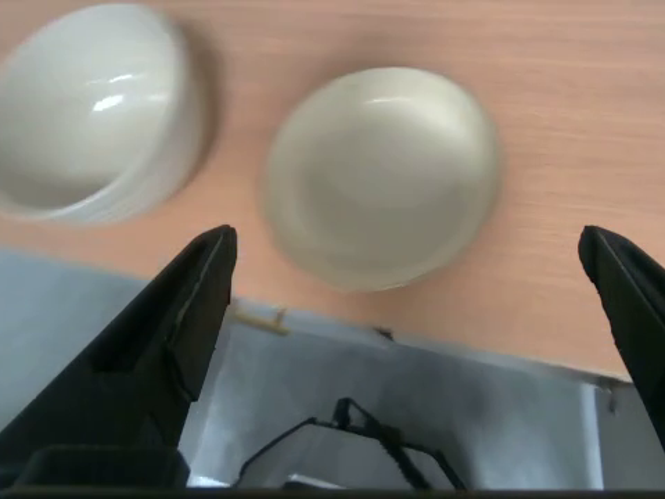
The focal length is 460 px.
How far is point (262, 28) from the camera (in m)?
0.38
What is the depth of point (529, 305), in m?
0.25
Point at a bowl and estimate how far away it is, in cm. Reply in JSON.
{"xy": [82, 112], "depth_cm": 33.4}
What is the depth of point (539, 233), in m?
0.26
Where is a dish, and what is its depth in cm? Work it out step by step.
Position in the image: (380, 175)
Edges: (310, 271), (452, 82)
Apparent size = sqrt((452 - 310)^2 + (271 - 82)^2) = 236 px
True size: about 15.4 cm
Depth = focal length * true size / apparent size = 460 * 15.4 / 236 = 30.0 cm
